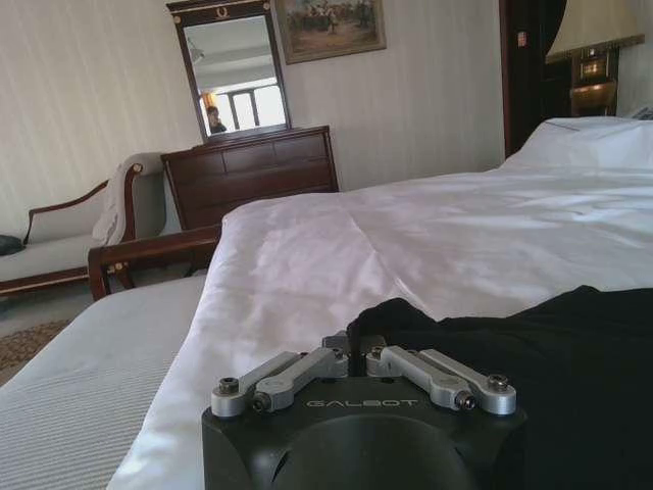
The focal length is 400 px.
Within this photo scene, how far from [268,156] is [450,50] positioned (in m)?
1.754

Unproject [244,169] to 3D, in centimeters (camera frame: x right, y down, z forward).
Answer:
(-58.4, -55.5, 278.4)

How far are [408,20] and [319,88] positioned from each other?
0.867 meters

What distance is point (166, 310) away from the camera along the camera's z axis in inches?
42.57

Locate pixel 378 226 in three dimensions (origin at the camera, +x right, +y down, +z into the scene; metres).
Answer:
(0.103, -0.050, 0.844)

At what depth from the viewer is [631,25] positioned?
192.5 cm

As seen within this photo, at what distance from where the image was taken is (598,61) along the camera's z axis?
2.101m

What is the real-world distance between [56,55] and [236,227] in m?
2.744

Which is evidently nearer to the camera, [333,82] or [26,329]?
[26,329]

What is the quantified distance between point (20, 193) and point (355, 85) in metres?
2.728

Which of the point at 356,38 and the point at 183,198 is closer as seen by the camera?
the point at 183,198

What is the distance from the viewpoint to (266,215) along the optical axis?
3.851 ft

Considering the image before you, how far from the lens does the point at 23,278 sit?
2.546m

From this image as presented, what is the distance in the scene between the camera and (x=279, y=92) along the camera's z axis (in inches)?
121.73

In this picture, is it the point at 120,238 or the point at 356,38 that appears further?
the point at 356,38

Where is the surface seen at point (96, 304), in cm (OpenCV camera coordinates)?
(-72.0, 16.9, 123.7)

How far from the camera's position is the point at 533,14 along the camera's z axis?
3.084 meters

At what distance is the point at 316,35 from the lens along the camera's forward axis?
3056 millimetres

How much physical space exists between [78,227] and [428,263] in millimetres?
3195

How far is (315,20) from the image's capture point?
302.6cm

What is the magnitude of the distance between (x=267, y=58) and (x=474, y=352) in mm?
3176

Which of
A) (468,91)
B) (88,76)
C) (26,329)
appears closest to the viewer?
(26,329)

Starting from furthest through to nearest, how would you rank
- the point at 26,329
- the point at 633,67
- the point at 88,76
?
the point at 88,76, the point at 26,329, the point at 633,67
